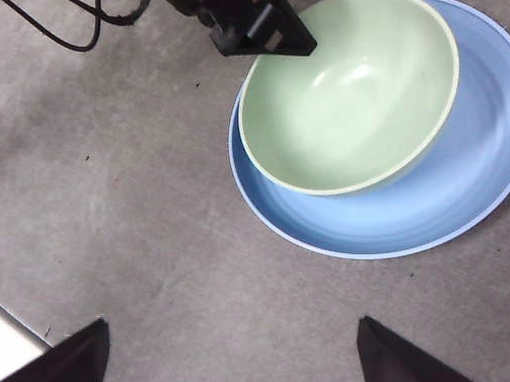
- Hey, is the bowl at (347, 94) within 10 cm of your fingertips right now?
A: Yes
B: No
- B
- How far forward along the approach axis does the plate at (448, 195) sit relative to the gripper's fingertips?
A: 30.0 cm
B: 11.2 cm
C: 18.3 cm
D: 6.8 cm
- C
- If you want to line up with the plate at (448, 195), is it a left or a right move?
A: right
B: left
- A
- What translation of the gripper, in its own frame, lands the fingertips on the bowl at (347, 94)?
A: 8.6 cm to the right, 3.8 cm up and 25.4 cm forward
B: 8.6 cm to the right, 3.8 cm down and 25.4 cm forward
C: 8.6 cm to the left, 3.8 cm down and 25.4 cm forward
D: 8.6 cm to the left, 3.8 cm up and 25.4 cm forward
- A
